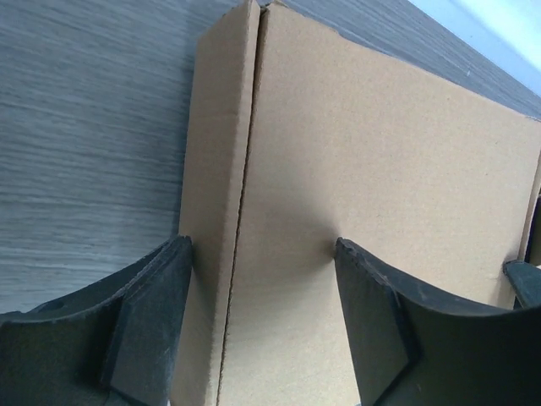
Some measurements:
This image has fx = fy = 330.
the camera and the spot at column 29, row 288 less than 300mm apart?
A: Yes
B: No
-> A
Work out how far the spot at column 347, row 236 is from the camera's viewpoint.
A: 160mm
B: 342mm
C: 75mm
-> A
What's nearer the camera in this picture, the spot at column 385, row 40 or the spot at column 388, row 365?
A: the spot at column 388, row 365
B: the spot at column 385, row 40
-> A
From the camera's point of view, is the spot at column 422, row 334 more than 130mm away?
A: No
B: Yes
-> A
Checking: how far is the spot at column 240, row 306 from my camera right now?
A: 135mm
B: 214mm
C: 86mm
D: 54mm
-> A
